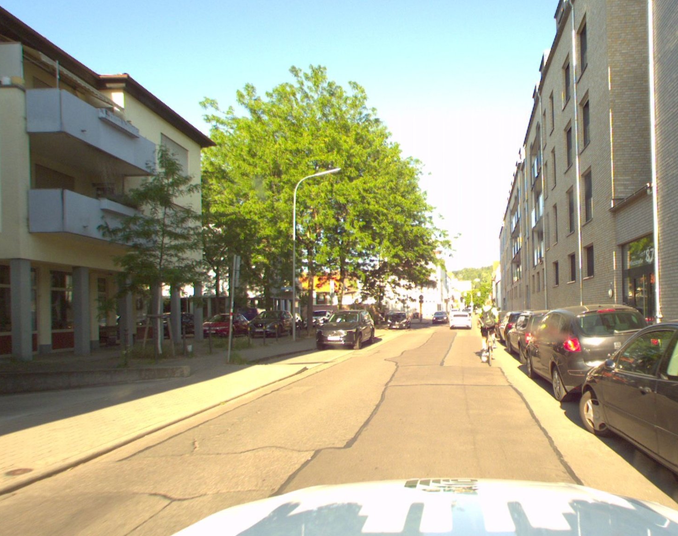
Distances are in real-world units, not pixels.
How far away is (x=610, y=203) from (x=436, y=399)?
10.4 metres

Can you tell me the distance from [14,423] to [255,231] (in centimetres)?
1785

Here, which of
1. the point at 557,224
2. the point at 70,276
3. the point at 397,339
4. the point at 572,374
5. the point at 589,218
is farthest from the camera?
the point at 397,339

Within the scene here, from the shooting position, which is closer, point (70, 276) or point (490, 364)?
point (490, 364)

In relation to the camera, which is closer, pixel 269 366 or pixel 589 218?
pixel 269 366

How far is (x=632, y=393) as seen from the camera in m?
3.74

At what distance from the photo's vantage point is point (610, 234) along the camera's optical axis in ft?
43.6

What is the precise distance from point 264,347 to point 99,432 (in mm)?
13619

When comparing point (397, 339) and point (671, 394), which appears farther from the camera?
point (397, 339)

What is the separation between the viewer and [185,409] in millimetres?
8338

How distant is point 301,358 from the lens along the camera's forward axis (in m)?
16.7

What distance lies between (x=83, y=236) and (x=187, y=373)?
587cm

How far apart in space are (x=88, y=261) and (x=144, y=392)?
860 cm

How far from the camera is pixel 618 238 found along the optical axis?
1285 centimetres

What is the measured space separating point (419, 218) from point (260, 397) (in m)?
28.5

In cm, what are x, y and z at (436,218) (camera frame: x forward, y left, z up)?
(3204, -727, 351)

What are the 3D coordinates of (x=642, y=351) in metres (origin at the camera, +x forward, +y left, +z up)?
(3.77, -2.93, -0.77)

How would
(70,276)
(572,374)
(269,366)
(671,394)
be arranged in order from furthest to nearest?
(70,276) → (269,366) → (572,374) → (671,394)

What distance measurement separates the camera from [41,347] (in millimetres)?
16570

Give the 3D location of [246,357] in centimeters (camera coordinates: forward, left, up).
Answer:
(1577, 288, -300)

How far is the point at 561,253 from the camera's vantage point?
20074 millimetres

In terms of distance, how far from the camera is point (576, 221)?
17426 millimetres

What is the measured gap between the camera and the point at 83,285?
653 inches
